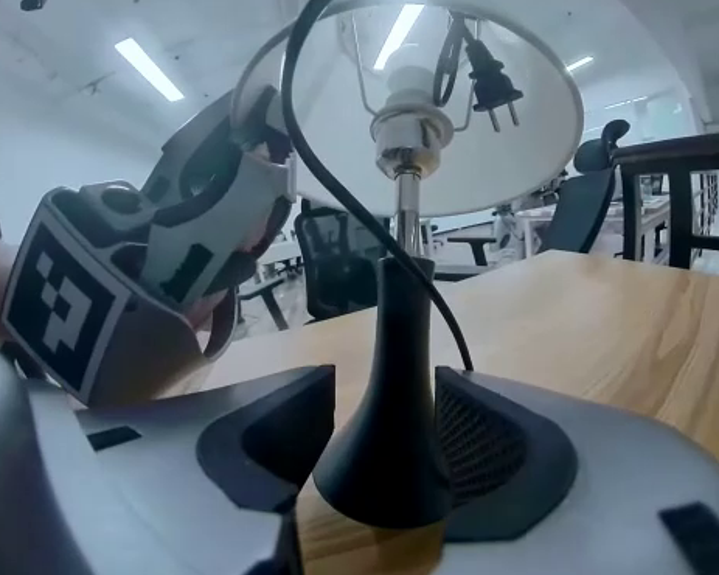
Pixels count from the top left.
Compute the depth of the spot at pixel (325, 216) in camera coordinates. Reply in plain English.
Approximately 1147 millimetres.
What's the camera's distance to the spot at pixel (547, 370)? Reply in plain English.
The camera is 194 millimetres from the spot at pixel (547, 370).
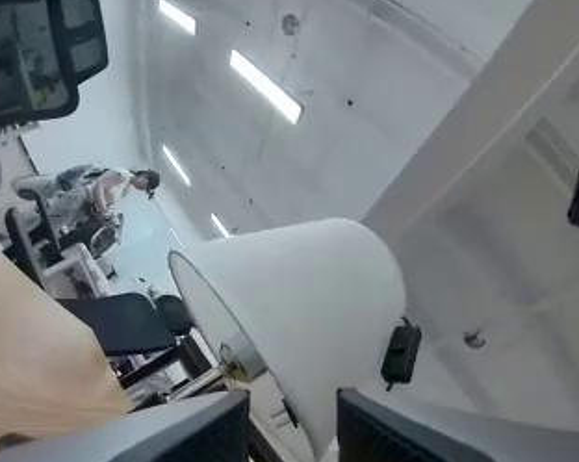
Compute the depth of the spot at pixel (394, 359) in camera coordinates. Reply in plain English.
Approximately 225 millimetres.
What's the camera's distance to the shade at (303, 295)? Reply in plain English.
The camera is 180 millimetres from the shade at (303, 295).
